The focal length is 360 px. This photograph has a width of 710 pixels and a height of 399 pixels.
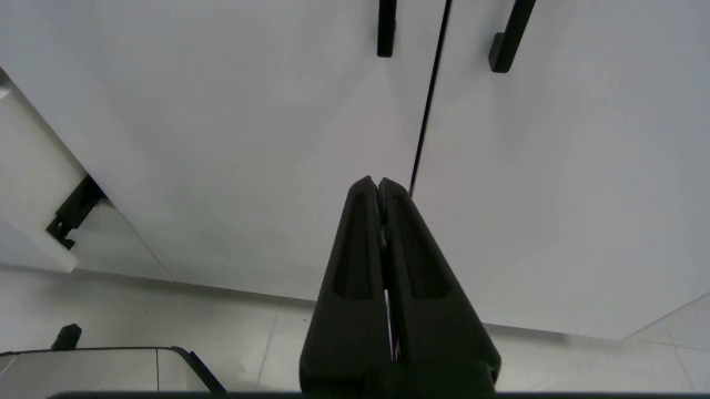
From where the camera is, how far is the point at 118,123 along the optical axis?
32.5cm

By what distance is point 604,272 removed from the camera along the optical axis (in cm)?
42.1

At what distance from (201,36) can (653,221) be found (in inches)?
16.52

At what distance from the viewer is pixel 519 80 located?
239 mm

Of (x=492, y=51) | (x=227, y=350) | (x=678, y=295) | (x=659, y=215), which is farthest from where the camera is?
(x=227, y=350)

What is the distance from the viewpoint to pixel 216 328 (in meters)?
0.704

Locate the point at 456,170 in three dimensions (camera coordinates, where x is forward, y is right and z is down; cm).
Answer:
(31.3, 9.1, -2.3)

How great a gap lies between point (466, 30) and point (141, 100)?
25.6cm

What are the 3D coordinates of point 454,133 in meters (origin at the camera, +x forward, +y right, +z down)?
(0.284, 0.081, -0.050)

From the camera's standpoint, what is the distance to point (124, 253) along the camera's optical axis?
22.79 inches

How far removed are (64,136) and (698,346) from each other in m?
1.097

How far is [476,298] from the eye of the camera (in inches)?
20.60

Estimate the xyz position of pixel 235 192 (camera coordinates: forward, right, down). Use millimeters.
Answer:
(391, -125, -5)

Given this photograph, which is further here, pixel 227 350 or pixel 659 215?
pixel 227 350

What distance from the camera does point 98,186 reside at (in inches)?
17.37

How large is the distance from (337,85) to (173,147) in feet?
0.595

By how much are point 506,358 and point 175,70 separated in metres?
0.719

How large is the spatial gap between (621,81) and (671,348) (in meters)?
0.763

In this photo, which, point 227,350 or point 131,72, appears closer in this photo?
point 131,72

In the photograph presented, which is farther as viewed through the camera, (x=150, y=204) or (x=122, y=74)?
(x=150, y=204)

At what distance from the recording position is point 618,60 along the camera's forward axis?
223 mm

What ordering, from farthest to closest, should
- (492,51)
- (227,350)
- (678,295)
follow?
(227,350) > (678,295) > (492,51)

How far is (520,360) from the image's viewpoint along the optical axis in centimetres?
68.4
